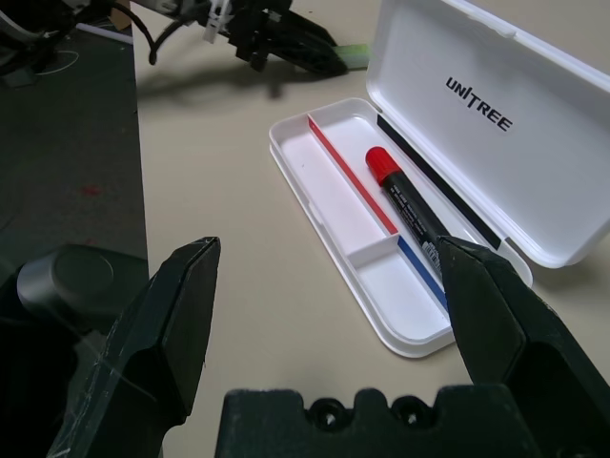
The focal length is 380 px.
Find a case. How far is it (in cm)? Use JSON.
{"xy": [492, 118], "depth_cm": 20.3}
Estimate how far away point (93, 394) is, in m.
0.07
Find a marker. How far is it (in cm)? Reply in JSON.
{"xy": [426, 228], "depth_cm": 21.2}
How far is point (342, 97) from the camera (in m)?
0.33
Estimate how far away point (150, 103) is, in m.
0.35
